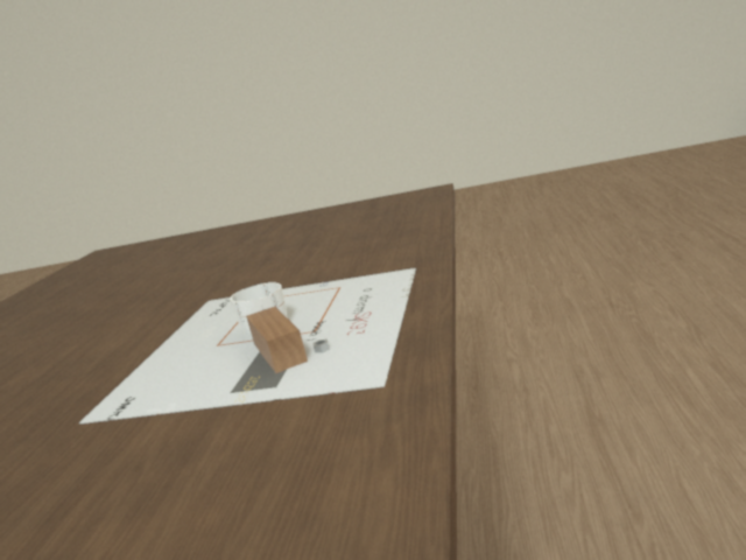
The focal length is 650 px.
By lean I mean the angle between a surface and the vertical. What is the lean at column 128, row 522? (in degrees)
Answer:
90
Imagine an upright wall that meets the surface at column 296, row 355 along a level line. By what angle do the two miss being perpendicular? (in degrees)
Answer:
90
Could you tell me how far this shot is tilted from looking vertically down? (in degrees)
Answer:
73
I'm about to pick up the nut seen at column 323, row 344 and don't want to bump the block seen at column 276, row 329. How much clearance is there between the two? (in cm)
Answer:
1.3
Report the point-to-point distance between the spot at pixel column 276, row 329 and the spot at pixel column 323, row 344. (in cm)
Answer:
5.1
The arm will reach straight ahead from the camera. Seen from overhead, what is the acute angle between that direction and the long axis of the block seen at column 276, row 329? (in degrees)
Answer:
19
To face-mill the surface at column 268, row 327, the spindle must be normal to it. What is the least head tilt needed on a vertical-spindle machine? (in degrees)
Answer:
0
